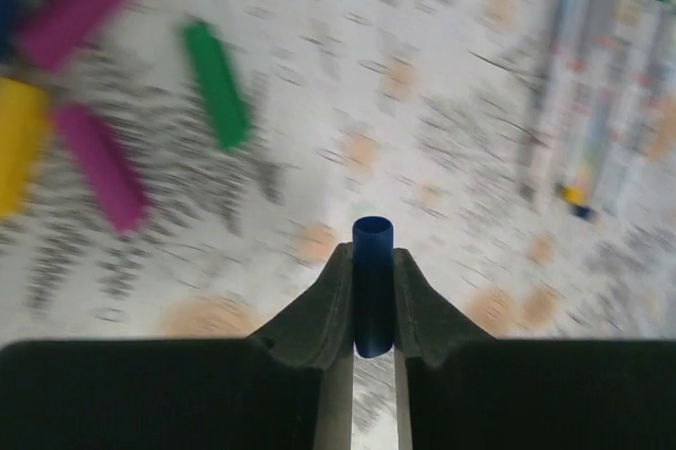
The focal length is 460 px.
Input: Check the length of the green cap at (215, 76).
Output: 1.6 inches
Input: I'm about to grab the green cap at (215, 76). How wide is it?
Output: 0.5 inches
